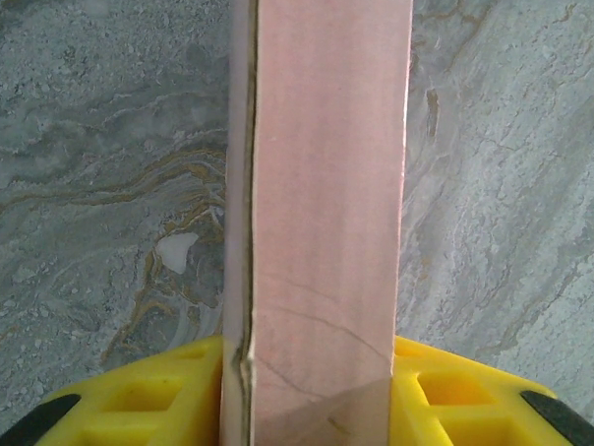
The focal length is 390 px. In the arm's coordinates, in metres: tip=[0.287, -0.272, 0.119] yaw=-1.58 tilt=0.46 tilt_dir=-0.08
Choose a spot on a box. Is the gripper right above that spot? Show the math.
Box: at (326, 170)
Going straight down, the gripper lands at: (296, 355)
Gap right in the picture ≈ 0.004 m
Gap up in the picture ≈ 0.041 m
Picture right, in the arm's axes = (cos(yaw), sin(yaw)) = (cos(-1.58), sin(-1.58)) = (-0.009, -1.000)
Picture up, in the arm's axes = (-sin(yaw), cos(yaw)) = (1.000, -0.009)
Move = gap right × picture right + gap up × picture up = 0.004 × (-0.009, -1.000) + 0.041 × (1.000, -0.009) = (0.041, -0.004) m
Target = tip + move = (0.287, -0.272) + (0.041, -0.004) = (0.328, -0.276) m
Length of the move = √(0.041² + (-0.004)²) = 0.041 m
Lined up (within 0.02 m)? 0.041 ≥ 0.02, so no
